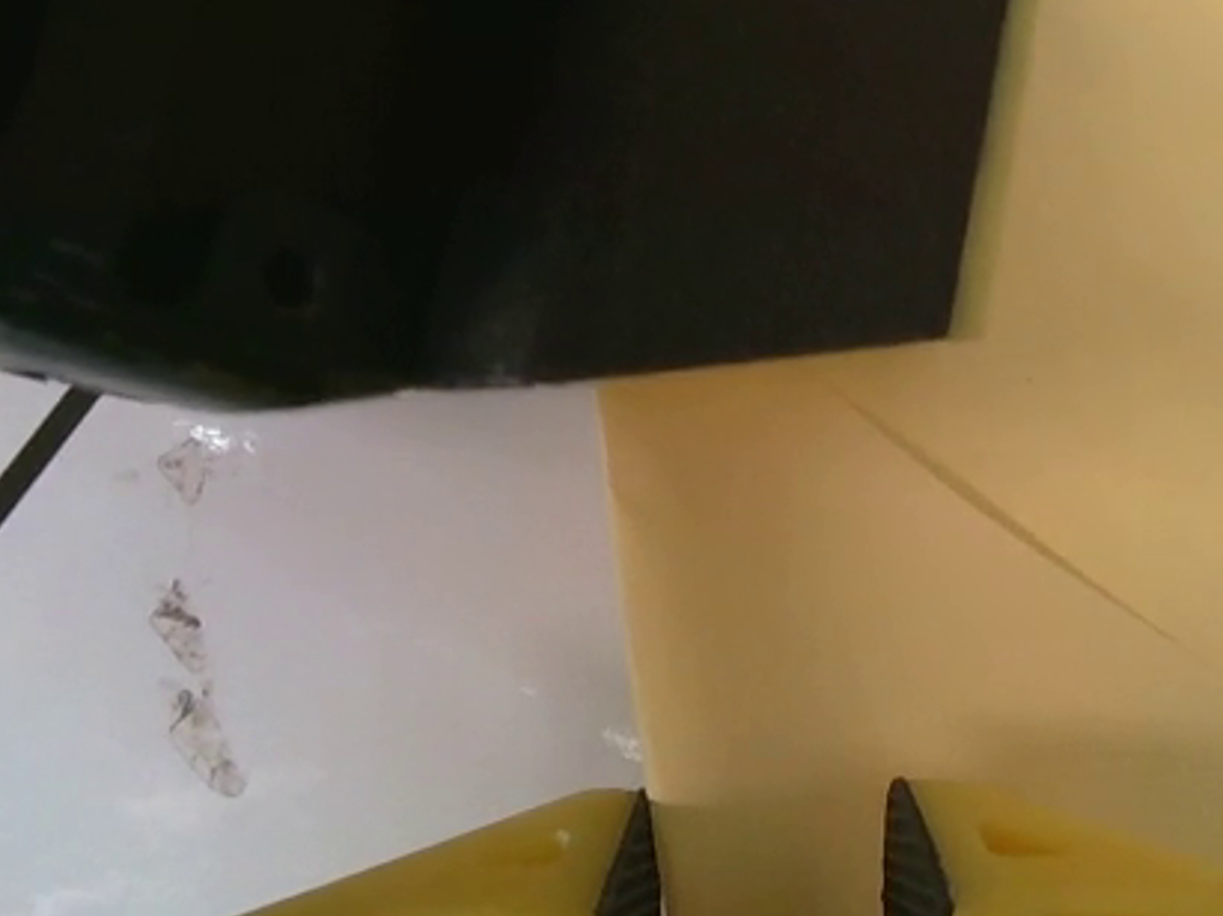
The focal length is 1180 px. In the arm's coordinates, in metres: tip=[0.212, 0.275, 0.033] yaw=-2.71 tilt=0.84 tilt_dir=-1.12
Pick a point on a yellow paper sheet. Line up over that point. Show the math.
Yellow paper sheet: at (1037, 551)
Spot straight below the gripper: (779, 853)
Error right in the image ~ 0.029 m
Error up in the image ~ 0.031 m
Image right, in the arm's axes = (cos(yaw), sin(yaw)) = (cos(-2.71), sin(-2.71)) = (-0.908, -0.418)
Image up, in the arm's axes = (-sin(yaw), cos(yaw)) = (0.418, -0.908)
Move = error right * image right + error up * image up = 0.029 * (-0.908, -0.418) + 0.031 * (0.418, -0.908) = (-0.013, -0.040) m
Goal = tip + move = (0.212, 0.275) + (-0.013, -0.040) = (0.199, 0.235) m
Distance to move = sqrt((-0.013)**2 + (-0.040)**2) = 0.042 m
Already lined up (within 0.02 m)? 0.042 >= 0.02, so no
